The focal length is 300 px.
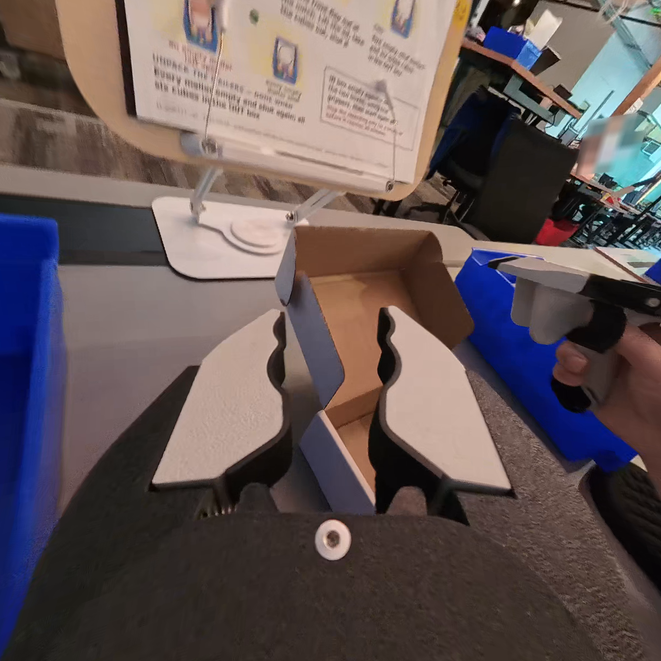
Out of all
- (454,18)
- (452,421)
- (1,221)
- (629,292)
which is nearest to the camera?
(452,421)

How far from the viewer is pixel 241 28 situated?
0.217 metres

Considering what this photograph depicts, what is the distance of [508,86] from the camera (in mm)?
1884

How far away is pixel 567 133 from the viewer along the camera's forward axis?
13.089 ft

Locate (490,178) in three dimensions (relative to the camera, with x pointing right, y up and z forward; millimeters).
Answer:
(671, 629, 1228)

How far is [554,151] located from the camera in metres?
1.264

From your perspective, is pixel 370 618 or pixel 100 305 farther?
pixel 100 305

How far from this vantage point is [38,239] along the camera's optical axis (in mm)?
170

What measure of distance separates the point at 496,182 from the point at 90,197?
4.605ft

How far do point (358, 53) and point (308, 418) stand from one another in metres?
0.327

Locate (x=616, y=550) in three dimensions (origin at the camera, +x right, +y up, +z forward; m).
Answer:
(0.279, -0.215, 0.282)

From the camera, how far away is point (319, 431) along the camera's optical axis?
0.675 ft

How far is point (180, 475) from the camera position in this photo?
6.3 centimetres

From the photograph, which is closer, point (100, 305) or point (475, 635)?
point (475, 635)

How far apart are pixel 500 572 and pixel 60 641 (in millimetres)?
64

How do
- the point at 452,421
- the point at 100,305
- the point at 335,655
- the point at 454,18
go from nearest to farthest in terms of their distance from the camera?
the point at 335,655 < the point at 452,421 < the point at 100,305 < the point at 454,18

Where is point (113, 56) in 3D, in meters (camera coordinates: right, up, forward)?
(-0.134, 0.170, 0.189)

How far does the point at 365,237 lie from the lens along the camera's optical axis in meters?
0.228

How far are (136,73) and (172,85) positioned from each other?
0.021 metres

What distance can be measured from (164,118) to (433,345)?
9.44 inches

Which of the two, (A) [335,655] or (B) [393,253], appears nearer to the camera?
(A) [335,655]

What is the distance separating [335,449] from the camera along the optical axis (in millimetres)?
195

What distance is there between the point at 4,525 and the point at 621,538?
1.593 feet
